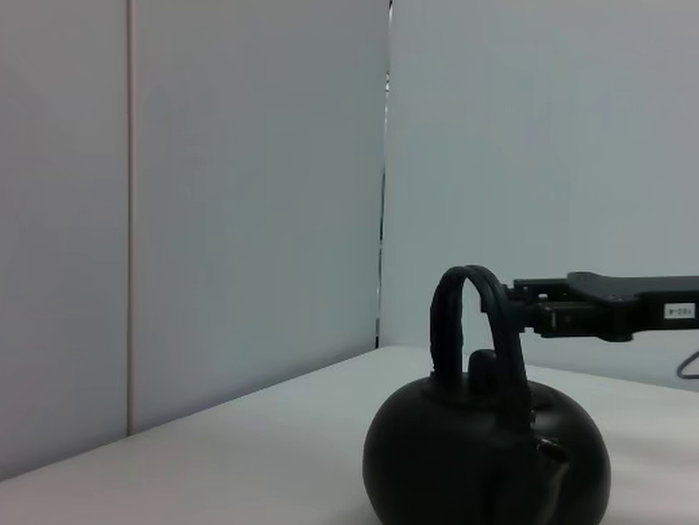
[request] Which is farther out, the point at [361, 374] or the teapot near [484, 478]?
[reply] My answer is the point at [361, 374].
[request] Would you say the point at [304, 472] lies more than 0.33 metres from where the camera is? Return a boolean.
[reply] True
